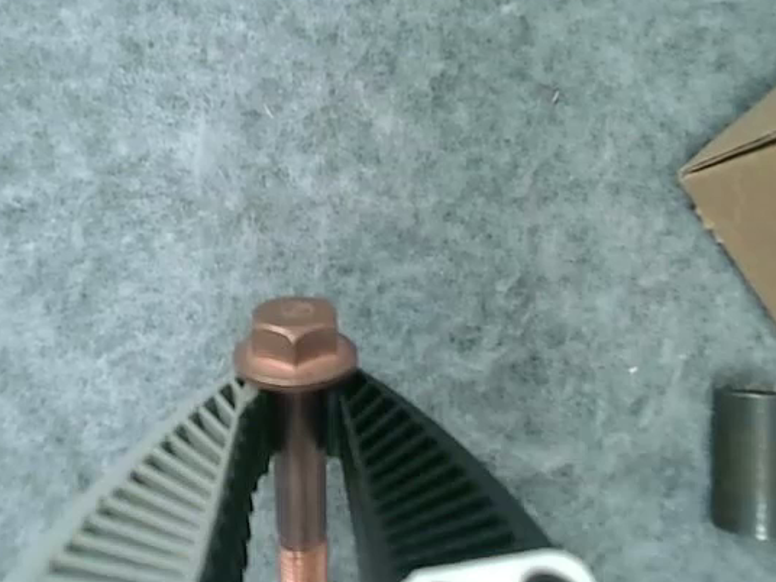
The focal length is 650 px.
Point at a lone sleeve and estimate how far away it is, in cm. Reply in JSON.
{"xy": [756, 462], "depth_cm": 15.9}
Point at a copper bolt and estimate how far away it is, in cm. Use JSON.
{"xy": [300, 435], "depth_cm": 11.8}
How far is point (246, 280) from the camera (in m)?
0.149
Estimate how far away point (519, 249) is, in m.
0.169
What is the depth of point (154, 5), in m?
0.155
